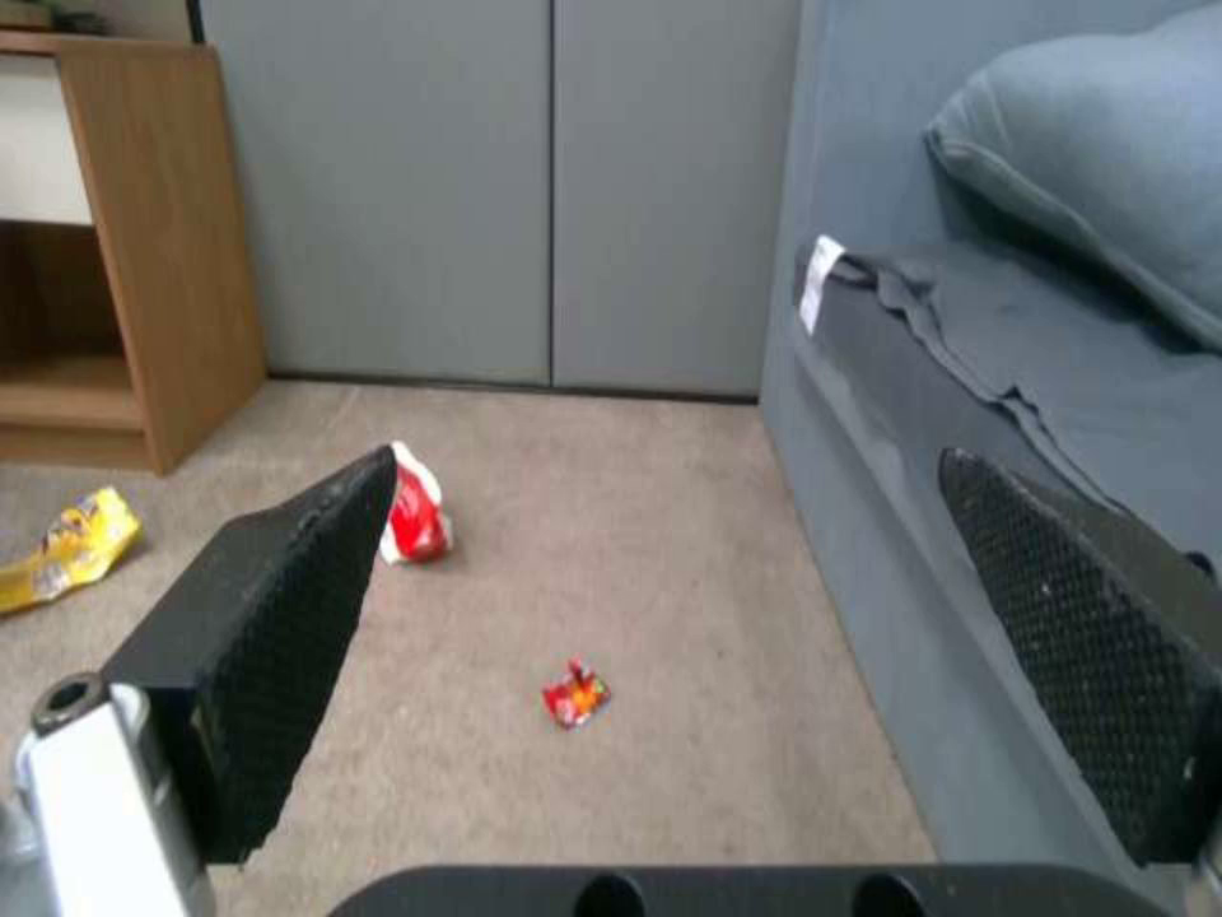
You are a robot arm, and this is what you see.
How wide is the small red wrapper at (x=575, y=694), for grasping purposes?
Roughly 2.4 inches
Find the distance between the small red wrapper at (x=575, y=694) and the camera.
Roughly 25.5 inches
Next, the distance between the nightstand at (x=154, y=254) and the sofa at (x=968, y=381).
Roughly 41.0 inches
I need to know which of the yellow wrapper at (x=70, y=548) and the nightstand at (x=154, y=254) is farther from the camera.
The nightstand
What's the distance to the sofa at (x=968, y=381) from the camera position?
Roughly 18.5 inches
